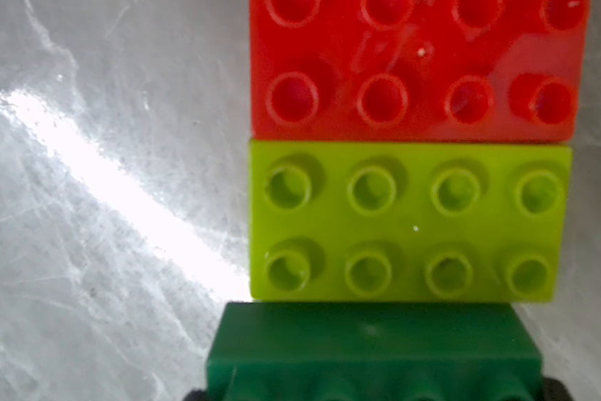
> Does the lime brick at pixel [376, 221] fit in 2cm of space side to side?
no
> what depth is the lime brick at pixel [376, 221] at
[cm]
9.4cm.
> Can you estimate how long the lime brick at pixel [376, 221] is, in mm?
Approximately 62mm.
